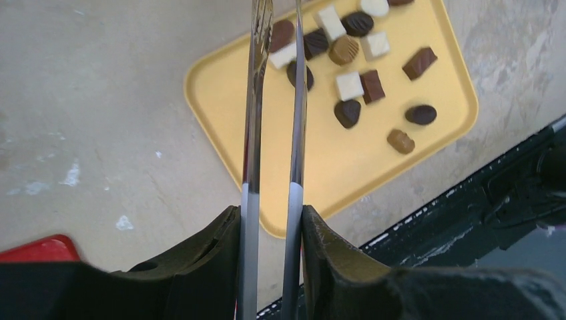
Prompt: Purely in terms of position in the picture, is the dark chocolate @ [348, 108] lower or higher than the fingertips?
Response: The dark chocolate @ [348, 108] is higher in the picture.

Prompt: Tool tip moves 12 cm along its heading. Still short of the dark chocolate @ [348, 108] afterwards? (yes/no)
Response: yes

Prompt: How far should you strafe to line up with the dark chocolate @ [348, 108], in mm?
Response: Roughly 76 mm right.

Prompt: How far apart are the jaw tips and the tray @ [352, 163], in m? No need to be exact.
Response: About 0.22 m from the tray @ [352, 163].

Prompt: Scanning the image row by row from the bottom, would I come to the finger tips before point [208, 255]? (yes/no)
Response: No.

